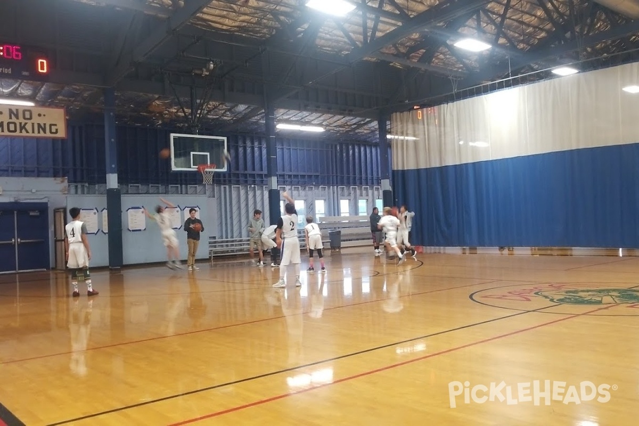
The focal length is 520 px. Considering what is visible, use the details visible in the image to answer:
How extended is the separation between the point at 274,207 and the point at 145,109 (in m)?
8.14

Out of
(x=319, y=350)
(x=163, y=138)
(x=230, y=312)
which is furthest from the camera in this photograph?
(x=163, y=138)

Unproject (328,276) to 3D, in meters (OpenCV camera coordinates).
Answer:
(0.23, 1.63, 13.28)

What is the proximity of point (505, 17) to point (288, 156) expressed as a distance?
17694 mm

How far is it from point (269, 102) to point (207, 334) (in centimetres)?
1583

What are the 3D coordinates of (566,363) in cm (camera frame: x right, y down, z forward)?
(224, 136, 469)

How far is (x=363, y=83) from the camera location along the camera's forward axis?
23.2 m

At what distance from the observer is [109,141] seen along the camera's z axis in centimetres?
1880

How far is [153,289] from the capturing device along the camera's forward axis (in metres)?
12.1

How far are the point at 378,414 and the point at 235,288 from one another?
27.6 feet

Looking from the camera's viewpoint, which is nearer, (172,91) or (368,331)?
(368,331)

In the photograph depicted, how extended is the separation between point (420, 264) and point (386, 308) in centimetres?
823

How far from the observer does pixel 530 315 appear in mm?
7023

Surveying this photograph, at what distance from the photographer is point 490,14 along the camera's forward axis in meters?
17.4

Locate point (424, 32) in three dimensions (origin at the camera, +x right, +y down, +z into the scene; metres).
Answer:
(3.64, -6.26, 17.95)

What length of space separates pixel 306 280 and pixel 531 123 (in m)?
10.8

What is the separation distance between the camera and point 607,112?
1653 centimetres

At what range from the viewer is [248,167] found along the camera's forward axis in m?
30.7

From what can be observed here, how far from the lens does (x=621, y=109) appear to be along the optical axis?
16250 mm

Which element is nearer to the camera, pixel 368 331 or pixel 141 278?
pixel 368 331

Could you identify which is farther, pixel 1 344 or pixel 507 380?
pixel 1 344

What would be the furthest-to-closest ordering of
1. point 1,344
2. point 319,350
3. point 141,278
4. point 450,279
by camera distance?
point 141,278, point 450,279, point 1,344, point 319,350

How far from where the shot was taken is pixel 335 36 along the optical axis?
19.0 meters
